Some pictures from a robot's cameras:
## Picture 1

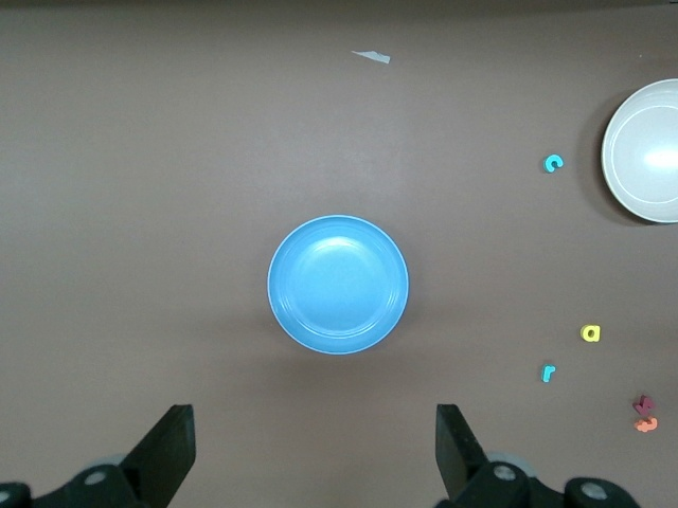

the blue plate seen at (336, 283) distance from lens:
23.4 inches
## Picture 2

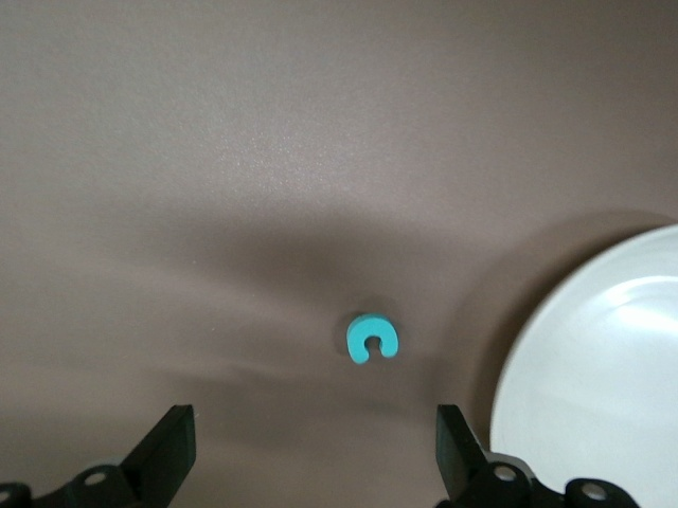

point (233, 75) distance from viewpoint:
7.2 inches
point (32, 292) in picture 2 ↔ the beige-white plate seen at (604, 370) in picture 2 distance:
11.3 inches
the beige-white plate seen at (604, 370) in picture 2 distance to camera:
8.5 inches
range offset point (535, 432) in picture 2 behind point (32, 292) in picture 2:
1.1 inches
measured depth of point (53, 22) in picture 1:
22.3 inches
